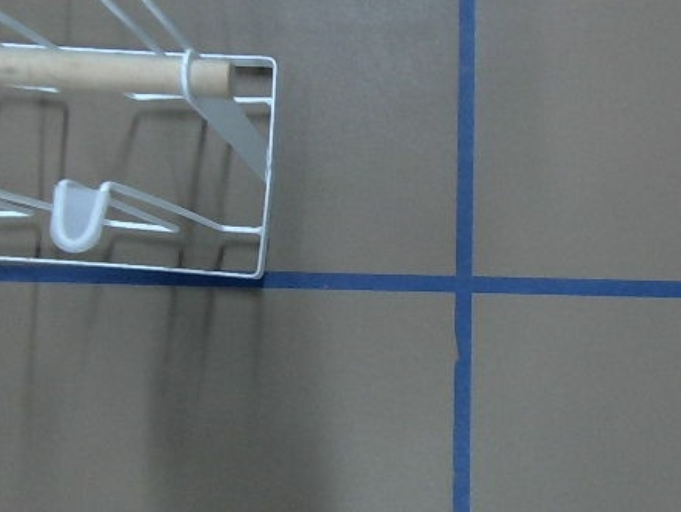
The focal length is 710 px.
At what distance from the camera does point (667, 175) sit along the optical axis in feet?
1.367

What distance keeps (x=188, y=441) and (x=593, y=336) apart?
0.797 feet

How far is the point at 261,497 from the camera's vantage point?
1.357 feet

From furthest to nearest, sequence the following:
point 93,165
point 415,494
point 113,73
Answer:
point 93,165
point 415,494
point 113,73

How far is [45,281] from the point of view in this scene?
0.431 metres

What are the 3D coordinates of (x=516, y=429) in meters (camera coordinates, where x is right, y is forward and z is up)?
(0.102, 0.409, -0.100)

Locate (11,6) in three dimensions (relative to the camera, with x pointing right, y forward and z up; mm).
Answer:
(-204, 448, 155)

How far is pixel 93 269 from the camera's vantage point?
16.93 inches

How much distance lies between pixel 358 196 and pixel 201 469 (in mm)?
182

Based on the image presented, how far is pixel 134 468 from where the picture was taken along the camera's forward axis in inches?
16.50

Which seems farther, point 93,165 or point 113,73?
point 93,165

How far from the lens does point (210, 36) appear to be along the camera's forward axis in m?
0.439

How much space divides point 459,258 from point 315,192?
0.312 feet

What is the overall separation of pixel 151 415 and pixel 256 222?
0.127 metres

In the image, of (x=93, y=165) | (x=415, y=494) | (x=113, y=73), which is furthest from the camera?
(x=93, y=165)

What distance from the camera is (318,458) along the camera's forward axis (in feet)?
1.358

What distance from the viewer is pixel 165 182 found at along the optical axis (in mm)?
432

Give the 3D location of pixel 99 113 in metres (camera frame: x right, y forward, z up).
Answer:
(-0.146, 0.438, 0.087)

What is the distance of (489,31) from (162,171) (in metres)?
0.216

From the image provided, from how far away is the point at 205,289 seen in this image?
426 millimetres

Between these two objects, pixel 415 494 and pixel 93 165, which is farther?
pixel 93 165

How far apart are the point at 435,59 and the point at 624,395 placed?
0.749 ft

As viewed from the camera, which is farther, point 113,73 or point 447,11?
point 447,11
